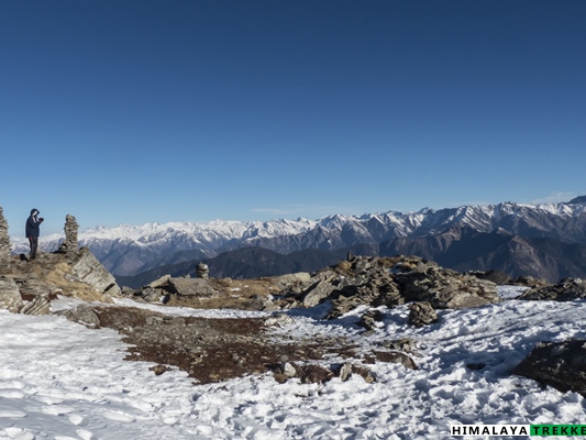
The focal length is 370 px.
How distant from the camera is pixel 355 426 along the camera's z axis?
1084 cm

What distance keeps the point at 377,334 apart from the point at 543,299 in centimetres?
1248

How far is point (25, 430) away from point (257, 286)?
4411 cm

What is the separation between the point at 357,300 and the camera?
97.6ft

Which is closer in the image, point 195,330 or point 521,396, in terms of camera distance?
point 521,396

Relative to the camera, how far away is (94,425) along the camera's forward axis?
8879 millimetres

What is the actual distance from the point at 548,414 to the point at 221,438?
29.9ft

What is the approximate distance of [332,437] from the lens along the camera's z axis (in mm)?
10142

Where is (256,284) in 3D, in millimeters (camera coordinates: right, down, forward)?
(-5187, 9227, 52513)

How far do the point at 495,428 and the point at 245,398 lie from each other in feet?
24.1

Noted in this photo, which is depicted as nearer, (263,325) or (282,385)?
(282,385)

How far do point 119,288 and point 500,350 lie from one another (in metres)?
35.9

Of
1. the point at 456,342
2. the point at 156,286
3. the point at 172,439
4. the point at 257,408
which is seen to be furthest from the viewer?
the point at 156,286

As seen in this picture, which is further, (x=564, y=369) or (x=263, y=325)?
(x=263, y=325)

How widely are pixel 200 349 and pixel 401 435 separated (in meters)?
10.0

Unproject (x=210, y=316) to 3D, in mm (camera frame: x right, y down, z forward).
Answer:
(-6743, 7899, 30039)

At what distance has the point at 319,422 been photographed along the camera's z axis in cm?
1091

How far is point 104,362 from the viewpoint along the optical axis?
14.6 meters

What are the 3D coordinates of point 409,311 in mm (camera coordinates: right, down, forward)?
(7272, 5783, 23397)

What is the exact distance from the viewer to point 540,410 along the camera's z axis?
431 inches

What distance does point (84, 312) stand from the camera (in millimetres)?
21934

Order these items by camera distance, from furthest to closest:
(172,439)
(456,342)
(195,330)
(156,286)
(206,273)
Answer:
1. (206,273)
2. (156,286)
3. (195,330)
4. (456,342)
5. (172,439)

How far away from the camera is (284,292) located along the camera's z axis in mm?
46783
